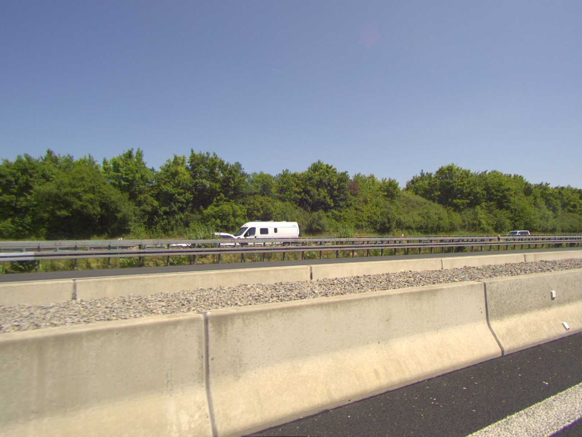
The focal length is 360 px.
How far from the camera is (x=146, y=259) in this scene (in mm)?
18525

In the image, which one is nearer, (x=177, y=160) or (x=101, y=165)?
(x=101, y=165)

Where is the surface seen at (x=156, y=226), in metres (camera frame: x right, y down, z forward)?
(-17.51, 0.96, 46.12)

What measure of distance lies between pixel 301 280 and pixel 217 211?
147 feet

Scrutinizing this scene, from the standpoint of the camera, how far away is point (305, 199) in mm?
58897

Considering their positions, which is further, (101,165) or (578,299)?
(101,165)

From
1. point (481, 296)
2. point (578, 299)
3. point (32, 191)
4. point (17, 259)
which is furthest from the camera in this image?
point (32, 191)

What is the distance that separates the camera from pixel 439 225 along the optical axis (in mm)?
64804

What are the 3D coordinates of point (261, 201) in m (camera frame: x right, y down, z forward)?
(-4.43, -2.42, 53.72)

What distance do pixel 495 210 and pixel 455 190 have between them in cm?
855

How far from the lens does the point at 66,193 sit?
41.7m

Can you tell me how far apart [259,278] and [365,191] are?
59657 mm

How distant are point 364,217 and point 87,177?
133 ft

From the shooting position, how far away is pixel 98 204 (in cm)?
4459

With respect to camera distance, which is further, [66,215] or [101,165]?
[101,165]

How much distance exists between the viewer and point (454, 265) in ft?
25.8

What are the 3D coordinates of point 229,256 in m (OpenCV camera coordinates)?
(-3.51, 2.06, 20.43)

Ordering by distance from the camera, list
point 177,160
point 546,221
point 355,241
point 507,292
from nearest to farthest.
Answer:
point 507,292 → point 355,241 → point 177,160 → point 546,221

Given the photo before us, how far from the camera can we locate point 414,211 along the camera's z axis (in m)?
64.1

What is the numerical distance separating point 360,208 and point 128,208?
35.7 m

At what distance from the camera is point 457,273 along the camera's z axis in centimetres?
634

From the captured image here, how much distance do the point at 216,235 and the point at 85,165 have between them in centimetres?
3322

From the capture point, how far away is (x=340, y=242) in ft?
75.1
